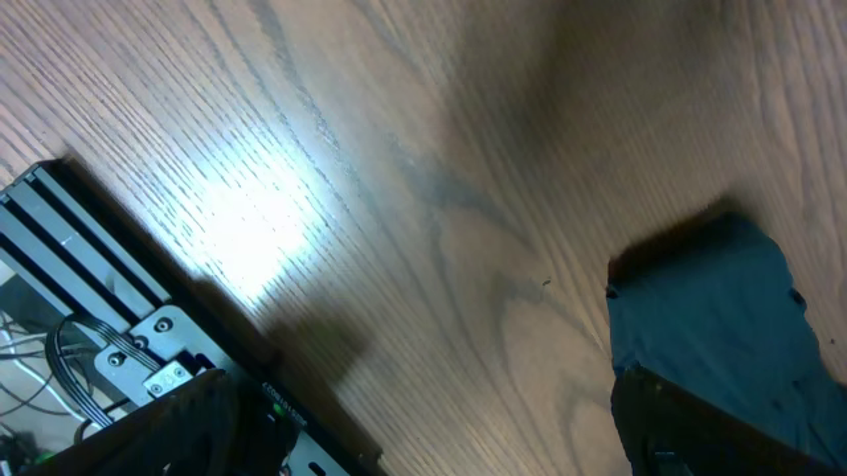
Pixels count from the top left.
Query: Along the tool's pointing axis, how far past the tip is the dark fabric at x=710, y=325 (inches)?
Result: roughly 6.8 inches
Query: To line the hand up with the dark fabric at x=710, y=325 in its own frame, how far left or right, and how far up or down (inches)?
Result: right 7.9 inches / down 4.6 inches
